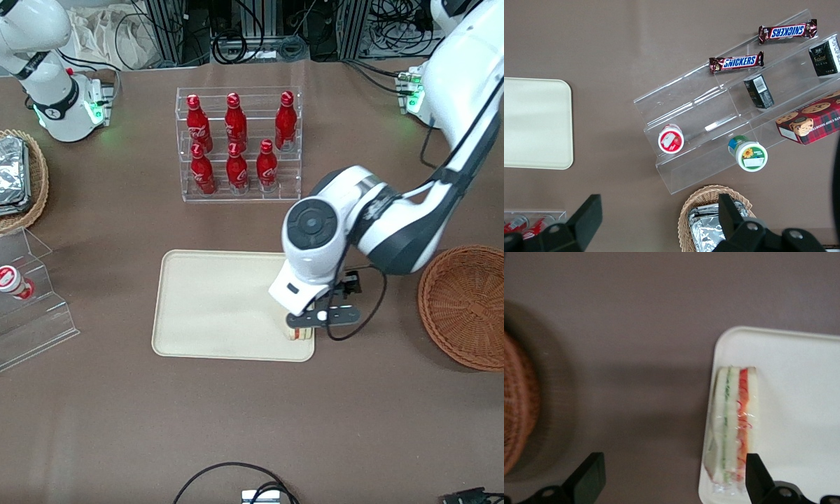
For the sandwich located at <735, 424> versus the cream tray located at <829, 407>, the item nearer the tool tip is the sandwich.
